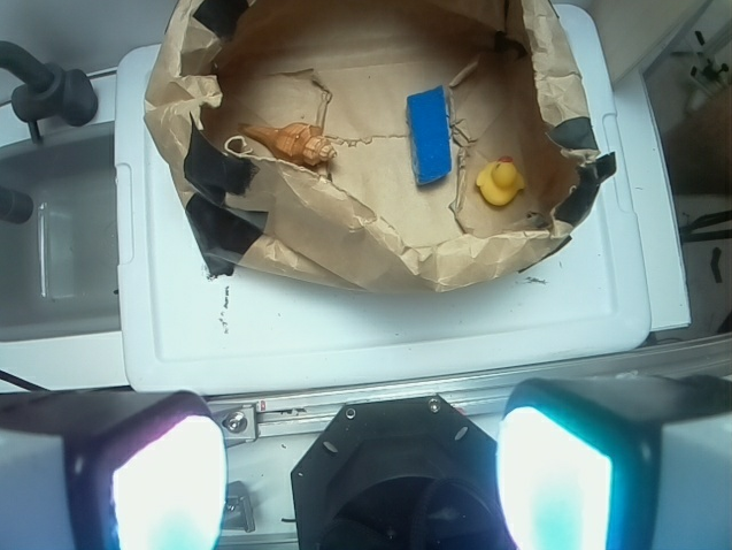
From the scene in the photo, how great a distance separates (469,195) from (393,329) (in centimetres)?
11.5

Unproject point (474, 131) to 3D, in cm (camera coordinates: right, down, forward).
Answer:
(8.2, -10.9, 29.0)

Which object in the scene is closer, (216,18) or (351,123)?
(216,18)

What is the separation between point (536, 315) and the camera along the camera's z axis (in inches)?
11.51

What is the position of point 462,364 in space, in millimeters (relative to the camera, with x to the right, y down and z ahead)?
(73, 67, 287)

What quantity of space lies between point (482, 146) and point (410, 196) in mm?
66

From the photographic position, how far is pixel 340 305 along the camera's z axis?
11.31 inches

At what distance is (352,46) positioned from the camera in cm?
29.6

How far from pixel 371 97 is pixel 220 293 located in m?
0.193

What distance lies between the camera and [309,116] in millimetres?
291

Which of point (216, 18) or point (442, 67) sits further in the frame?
point (442, 67)

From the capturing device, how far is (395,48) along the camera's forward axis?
11.69 inches

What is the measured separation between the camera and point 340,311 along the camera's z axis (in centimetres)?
28.7

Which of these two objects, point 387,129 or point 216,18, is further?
point 387,129

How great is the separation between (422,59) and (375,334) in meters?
0.219

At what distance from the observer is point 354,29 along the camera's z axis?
0.956 feet

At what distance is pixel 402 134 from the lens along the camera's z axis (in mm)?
292

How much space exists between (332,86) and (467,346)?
0.743 feet

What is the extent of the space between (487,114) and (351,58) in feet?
0.381

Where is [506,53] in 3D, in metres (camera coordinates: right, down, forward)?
(0.107, -0.169, 0.285)

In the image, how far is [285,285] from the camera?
0.288 metres
